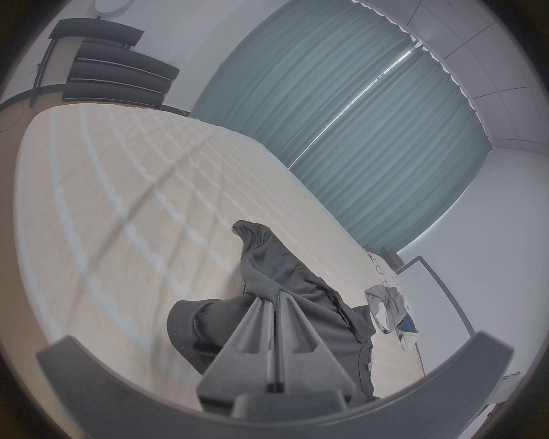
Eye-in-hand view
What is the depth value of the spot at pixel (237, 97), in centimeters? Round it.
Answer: Roughly 145 cm from the viewpoint.
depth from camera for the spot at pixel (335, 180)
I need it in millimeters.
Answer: It's roughly 1499 mm from the lens.
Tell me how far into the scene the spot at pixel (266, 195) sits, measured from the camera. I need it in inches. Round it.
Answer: Roughly 20 in from the viewpoint.
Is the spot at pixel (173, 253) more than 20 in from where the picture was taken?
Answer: no
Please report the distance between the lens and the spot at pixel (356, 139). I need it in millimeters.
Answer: 1287 mm, roughly.
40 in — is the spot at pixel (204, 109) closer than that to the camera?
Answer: no
